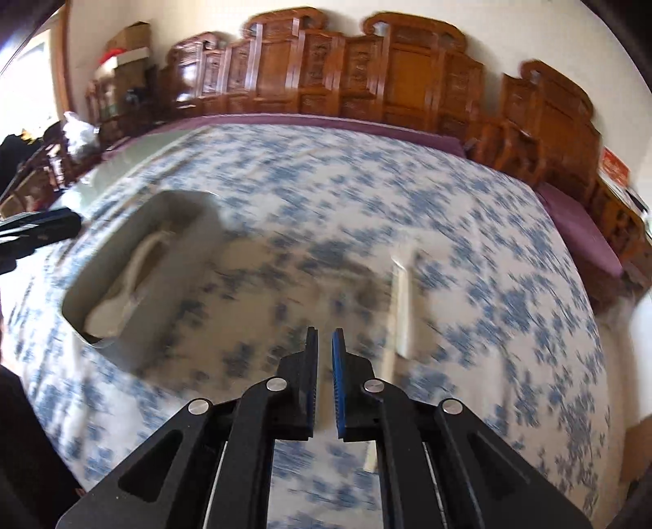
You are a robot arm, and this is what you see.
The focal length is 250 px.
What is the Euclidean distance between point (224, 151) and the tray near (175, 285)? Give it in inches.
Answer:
15.7 in
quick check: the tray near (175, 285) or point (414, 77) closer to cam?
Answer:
the tray near (175, 285)
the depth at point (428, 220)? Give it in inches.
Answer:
12.7 in
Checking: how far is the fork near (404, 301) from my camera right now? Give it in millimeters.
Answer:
232 mm
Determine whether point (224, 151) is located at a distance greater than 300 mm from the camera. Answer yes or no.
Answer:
yes
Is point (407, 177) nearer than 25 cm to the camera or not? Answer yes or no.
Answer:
no
